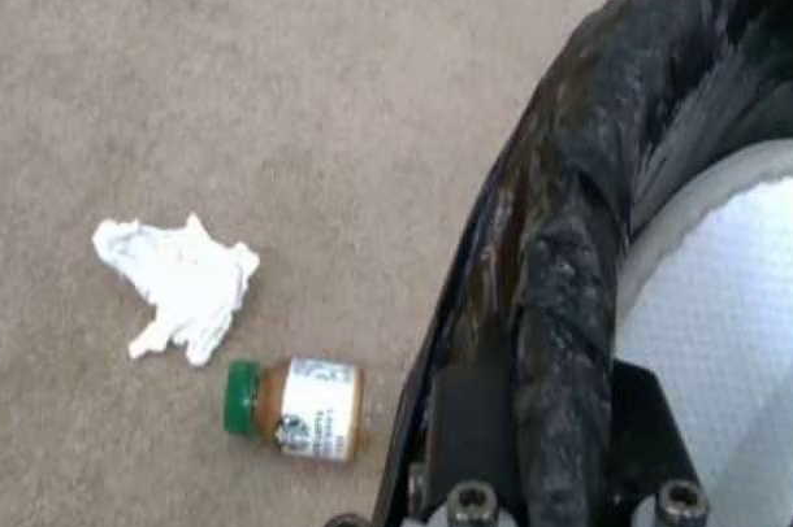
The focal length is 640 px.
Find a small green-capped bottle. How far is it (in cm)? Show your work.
Location: (298, 406)
Opposite edges: (225, 400), (361, 414)
Size in pixels = sqrt((361 - 225)^2 + (414 - 400)^2) = 137 px
True size ≈ 9.1 cm
Depth = focal length * true size / size in pixels = 640 * 9.1 / 137 = 42.5 cm
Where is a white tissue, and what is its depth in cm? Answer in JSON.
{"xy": [180, 282], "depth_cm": 47.7}
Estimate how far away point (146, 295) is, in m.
0.466
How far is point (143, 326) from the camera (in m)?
0.478
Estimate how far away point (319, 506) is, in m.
0.446
